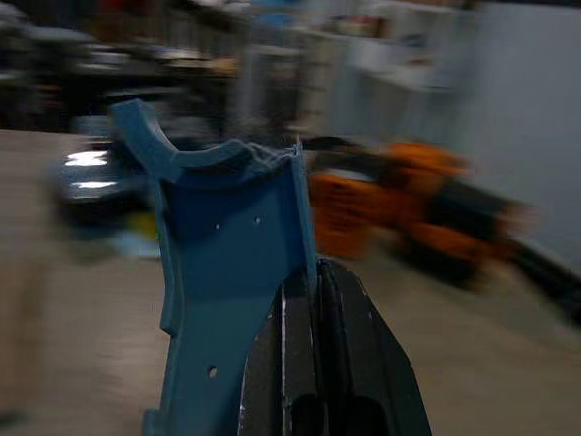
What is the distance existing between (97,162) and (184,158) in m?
0.301

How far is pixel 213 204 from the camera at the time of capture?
0.128 metres

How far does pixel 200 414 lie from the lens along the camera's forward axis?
108 millimetres

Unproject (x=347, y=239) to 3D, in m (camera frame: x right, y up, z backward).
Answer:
(0.051, -0.019, -0.366)

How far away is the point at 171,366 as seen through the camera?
0.383 ft

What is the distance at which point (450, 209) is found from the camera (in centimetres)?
35.3

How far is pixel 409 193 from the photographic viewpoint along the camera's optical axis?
378mm

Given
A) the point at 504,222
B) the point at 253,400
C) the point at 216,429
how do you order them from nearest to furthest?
1. the point at 253,400
2. the point at 216,429
3. the point at 504,222

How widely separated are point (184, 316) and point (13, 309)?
20.7 cm

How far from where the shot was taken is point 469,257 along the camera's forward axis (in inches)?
13.76

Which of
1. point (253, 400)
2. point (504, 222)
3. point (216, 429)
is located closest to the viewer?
point (253, 400)

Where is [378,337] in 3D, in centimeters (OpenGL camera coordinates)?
(1.7, -2.3, -7.7)

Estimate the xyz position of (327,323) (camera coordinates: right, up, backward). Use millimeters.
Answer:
(8, -22, -84)

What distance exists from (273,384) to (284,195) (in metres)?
0.065

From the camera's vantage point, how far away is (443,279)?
0.378 metres

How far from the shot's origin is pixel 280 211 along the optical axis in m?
0.123

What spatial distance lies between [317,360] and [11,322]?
0.852 feet

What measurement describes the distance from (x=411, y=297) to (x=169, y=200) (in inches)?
10.62

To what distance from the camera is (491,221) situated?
1.097 feet

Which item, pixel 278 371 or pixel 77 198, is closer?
pixel 278 371

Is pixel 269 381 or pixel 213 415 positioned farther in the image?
pixel 213 415

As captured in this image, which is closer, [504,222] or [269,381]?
[269,381]
